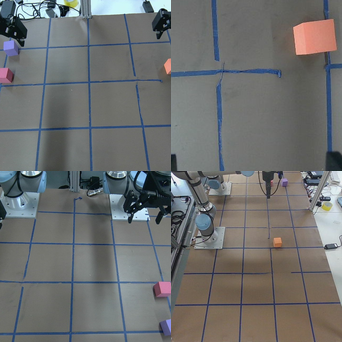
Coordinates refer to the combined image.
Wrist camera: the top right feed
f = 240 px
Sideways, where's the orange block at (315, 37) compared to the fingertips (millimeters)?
Right 143 millimeters
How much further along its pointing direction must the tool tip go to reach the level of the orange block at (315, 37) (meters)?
About 0.311 meters
